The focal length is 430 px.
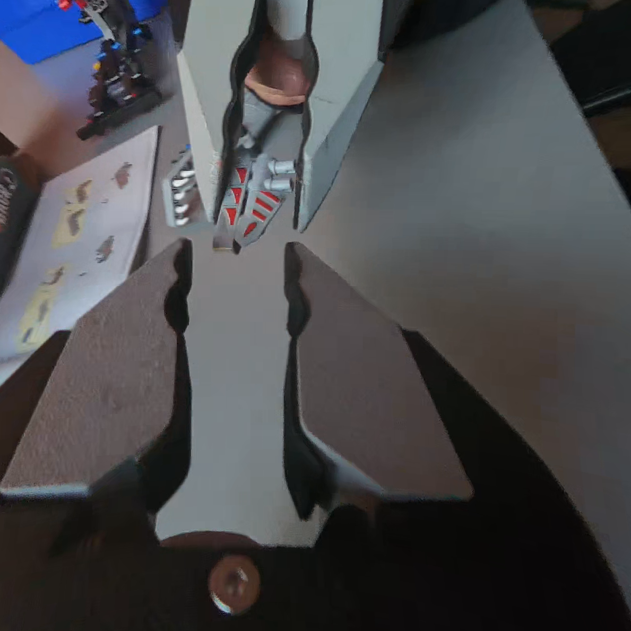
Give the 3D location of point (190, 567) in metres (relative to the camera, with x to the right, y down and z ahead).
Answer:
(-0.016, 0.030, 0.051)

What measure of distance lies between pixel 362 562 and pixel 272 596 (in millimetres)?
12

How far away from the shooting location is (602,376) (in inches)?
6.16

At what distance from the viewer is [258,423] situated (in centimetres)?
18.4

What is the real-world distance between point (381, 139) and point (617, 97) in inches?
6.84

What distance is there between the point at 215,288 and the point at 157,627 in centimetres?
18.9

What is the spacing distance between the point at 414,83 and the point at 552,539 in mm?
242

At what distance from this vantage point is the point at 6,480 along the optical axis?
2.32 inches

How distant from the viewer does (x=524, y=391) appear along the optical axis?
0.161 metres

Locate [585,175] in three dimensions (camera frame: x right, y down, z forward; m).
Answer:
(0.104, -0.057, 0.189)

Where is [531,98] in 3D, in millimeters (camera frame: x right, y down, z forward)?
(98, -103, 215)

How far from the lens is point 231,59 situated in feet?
0.472

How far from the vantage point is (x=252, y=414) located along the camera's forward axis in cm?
18.6

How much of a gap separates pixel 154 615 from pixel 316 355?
53 mm

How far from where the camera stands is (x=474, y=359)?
170 millimetres

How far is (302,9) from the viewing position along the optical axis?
6.80 inches

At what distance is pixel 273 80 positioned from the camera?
200mm
